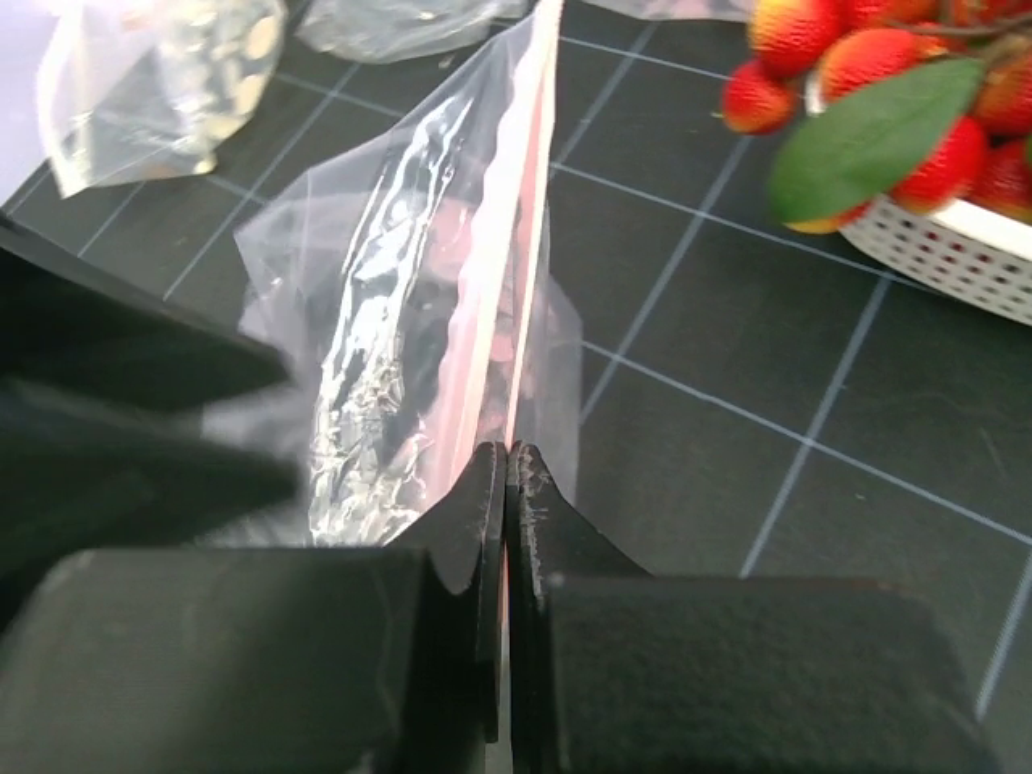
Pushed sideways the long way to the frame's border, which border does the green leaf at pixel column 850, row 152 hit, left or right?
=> left
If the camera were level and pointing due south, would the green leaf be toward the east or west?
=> west
